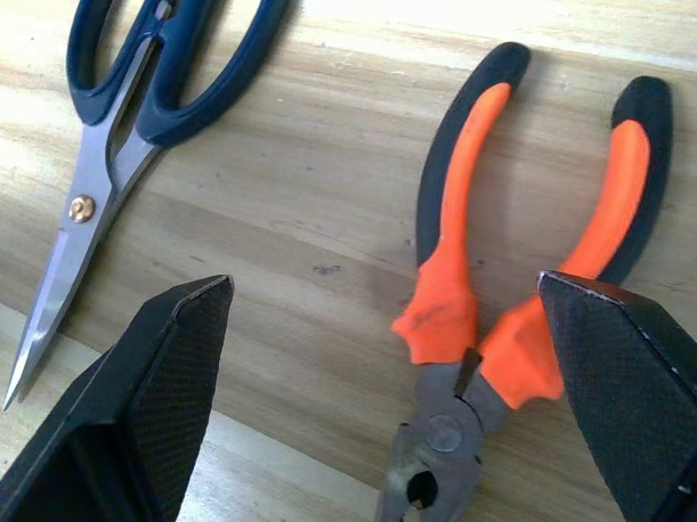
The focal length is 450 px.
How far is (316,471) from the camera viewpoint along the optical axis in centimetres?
12.9

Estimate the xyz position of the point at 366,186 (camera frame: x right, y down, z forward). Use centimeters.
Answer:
(0.6, -2.4, 14.1)

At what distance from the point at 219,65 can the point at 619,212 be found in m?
0.14

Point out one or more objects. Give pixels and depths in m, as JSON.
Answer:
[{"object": "orange-and-black pliers", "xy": [444, 308], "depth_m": 0.115}]

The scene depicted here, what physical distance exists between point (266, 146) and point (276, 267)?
4.2cm

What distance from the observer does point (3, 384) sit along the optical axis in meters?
0.16

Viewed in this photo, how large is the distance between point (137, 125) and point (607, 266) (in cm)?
15.6

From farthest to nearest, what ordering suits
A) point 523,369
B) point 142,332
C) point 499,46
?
1. point 499,46
2. point 523,369
3. point 142,332

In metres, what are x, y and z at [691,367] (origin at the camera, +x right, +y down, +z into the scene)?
(0.047, 0.015, 0.062)

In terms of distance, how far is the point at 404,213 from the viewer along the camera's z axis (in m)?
0.14

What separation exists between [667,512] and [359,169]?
0.11 m

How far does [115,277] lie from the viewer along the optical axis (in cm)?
15.8

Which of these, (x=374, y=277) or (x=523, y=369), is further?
(x=374, y=277)

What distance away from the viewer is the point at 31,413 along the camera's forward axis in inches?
6.16

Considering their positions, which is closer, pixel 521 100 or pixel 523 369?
pixel 523 369

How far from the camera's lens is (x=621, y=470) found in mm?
72

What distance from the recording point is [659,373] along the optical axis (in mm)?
64

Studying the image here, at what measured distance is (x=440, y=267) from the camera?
0.385ft
